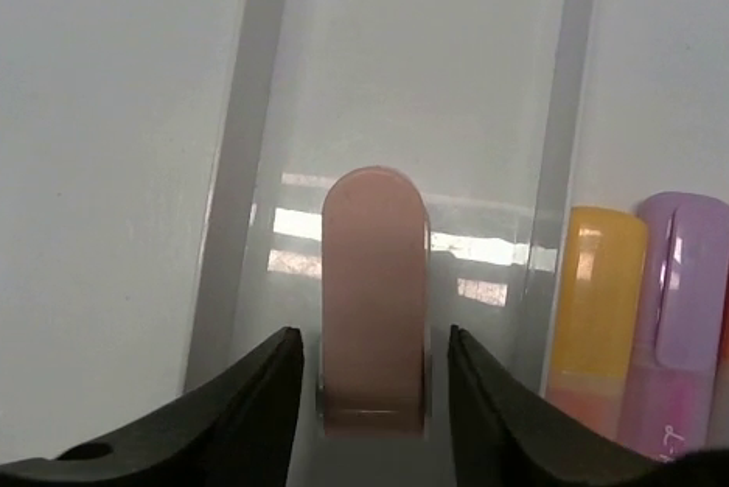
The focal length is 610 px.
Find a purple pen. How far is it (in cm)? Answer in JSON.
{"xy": [690, 227], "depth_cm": 15.2}
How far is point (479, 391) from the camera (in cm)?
10.5
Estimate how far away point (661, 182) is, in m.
0.167
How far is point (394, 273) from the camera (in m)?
0.129
